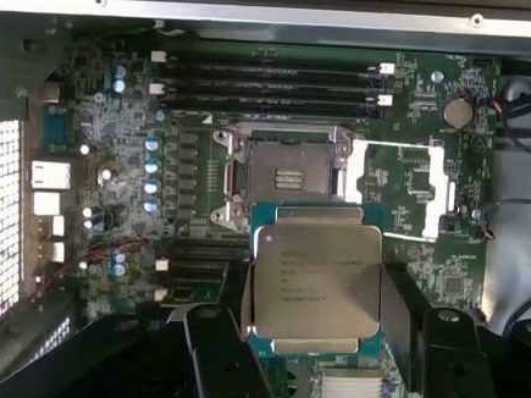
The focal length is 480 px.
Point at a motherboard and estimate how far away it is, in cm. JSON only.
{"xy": [189, 130], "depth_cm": 32.5}
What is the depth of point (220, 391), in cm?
8.0
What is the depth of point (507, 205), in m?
0.358
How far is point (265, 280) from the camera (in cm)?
16.0
